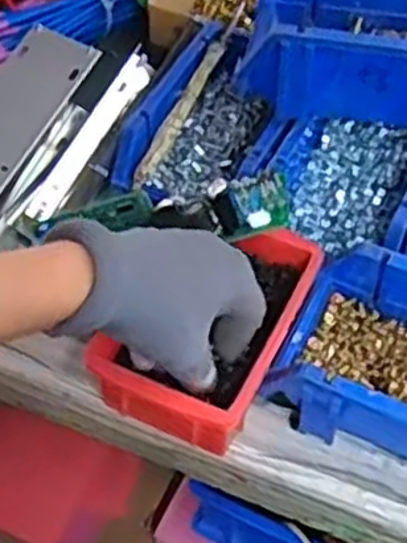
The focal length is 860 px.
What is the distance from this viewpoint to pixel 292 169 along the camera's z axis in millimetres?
612

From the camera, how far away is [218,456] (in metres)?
0.517

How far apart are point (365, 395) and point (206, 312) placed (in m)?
0.096

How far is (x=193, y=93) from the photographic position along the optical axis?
0.626 metres

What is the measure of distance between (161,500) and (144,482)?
1.04 inches

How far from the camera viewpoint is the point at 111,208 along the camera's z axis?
0.544 metres

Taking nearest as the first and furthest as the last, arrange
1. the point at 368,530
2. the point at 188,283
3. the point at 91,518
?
1. the point at 188,283
2. the point at 368,530
3. the point at 91,518

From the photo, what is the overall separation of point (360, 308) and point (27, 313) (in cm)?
23.6

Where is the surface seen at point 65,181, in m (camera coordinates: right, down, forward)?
(-0.100, -0.065, 0.617)

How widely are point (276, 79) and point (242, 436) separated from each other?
8.99 inches

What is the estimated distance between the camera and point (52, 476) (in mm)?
902

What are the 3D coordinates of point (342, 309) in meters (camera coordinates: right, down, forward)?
(0.087, 0.024, 0.545)

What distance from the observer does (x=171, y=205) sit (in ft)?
1.751

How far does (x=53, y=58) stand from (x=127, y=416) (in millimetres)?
319

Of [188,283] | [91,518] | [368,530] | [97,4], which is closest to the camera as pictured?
[188,283]

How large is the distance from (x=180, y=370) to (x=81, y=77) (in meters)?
0.329

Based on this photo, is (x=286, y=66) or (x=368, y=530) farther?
(x=286, y=66)

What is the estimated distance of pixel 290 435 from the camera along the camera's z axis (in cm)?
52.0

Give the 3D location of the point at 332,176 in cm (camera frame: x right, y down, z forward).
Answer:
(9.2, -6.8, 61.7)

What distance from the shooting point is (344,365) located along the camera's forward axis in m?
0.520

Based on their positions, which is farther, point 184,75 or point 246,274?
point 184,75

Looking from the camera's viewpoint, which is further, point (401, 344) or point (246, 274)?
point (401, 344)

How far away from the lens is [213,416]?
1.589ft
